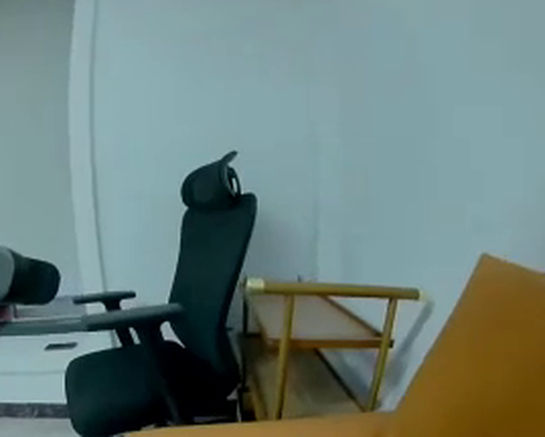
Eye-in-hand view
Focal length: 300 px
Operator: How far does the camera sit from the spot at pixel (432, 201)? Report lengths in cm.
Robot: approximately 65.9 centimeters
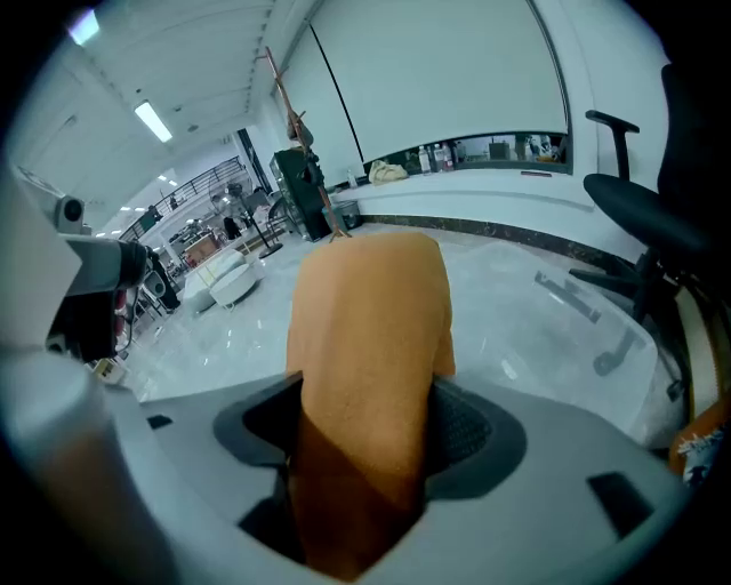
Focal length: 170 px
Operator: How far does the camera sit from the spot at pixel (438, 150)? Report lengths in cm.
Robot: approximately 93.6 centimeters
